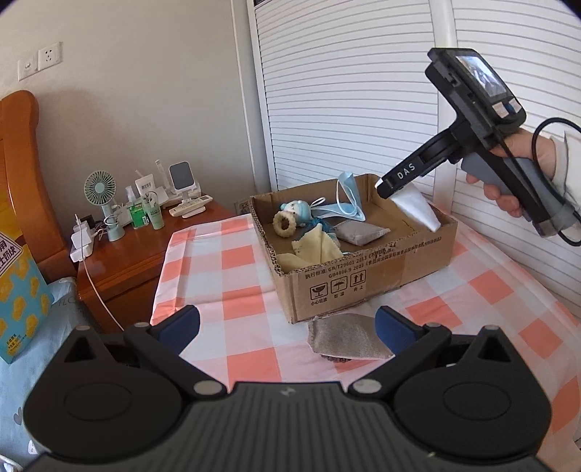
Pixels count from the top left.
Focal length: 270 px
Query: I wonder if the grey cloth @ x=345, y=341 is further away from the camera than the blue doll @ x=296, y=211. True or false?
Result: False.
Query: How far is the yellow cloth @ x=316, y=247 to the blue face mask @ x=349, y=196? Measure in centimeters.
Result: Roughly 13.2cm in a straight line.
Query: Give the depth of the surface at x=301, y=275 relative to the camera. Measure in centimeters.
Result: 27.4cm, roughly.
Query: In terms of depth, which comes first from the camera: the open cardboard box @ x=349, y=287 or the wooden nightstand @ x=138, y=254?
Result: The nearer one is the open cardboard box.
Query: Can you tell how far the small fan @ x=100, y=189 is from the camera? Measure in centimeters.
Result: Looks like 63.6cm.
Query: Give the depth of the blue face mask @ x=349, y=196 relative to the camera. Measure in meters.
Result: Roughly 0.449m.
